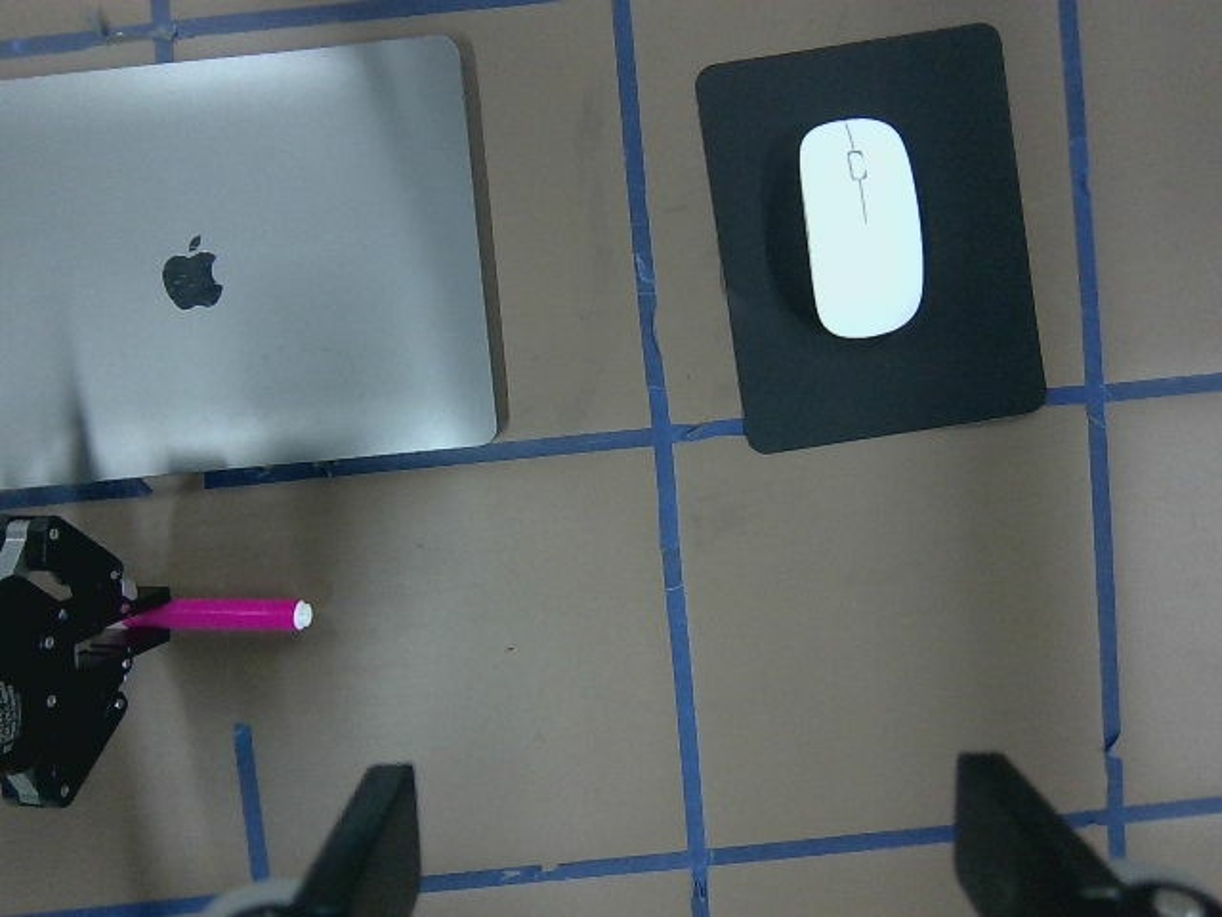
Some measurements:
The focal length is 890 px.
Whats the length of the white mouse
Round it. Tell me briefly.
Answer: My estimate is 11cm.
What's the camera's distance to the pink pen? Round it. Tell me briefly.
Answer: Close to 46cm.
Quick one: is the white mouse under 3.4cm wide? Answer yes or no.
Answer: No
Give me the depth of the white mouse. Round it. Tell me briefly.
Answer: 45cm or so.
